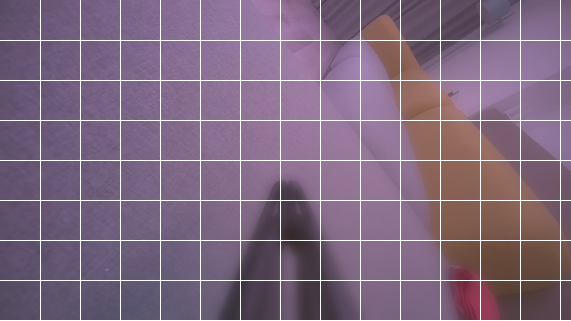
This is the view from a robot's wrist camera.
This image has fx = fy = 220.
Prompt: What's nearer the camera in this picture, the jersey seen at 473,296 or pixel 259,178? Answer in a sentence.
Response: Pixel 259,178 is closer to the camera.

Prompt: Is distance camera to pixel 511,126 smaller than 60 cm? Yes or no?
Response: No

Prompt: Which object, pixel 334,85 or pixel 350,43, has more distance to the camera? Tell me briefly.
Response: Looks like pixel 350,43.

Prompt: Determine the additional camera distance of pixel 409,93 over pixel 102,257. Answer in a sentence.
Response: My estimate is 175.2 cm.

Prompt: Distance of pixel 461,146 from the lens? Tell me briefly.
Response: Roughly 103.0 cm from the viewpoint.

